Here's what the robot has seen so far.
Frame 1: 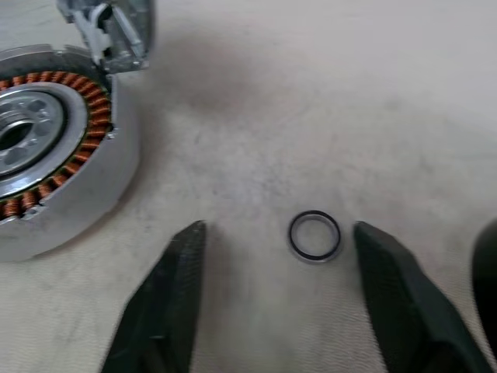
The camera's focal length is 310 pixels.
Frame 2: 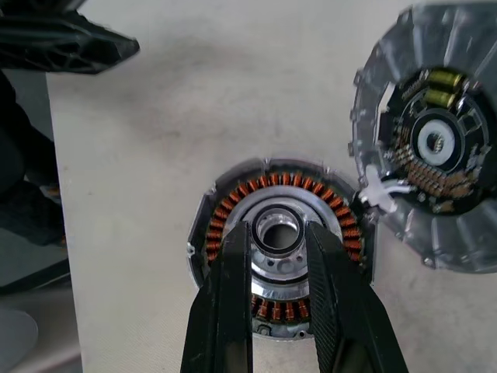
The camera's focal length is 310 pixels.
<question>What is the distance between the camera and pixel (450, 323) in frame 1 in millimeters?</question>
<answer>Around 63 millimeters.</answer>
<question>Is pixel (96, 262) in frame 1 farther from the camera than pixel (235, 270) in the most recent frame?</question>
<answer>Yep.</answer>
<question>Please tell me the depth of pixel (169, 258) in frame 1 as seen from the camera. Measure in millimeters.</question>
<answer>Around 81 millimeters.</answer>
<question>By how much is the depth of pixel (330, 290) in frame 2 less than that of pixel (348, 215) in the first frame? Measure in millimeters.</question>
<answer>41 millimeters.</answer>
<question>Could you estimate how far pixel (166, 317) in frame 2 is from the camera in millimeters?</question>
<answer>Around 153 millimeters.</answer>
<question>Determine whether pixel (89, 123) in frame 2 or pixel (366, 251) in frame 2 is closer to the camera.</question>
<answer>Pixel (366, 251) in frame 2.</answer>
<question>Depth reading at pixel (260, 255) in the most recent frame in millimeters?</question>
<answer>Around 133 millimeters.</answer>
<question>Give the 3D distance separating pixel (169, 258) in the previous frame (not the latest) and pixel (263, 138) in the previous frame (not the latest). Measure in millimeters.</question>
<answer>Around 72 millimeters.</answer>
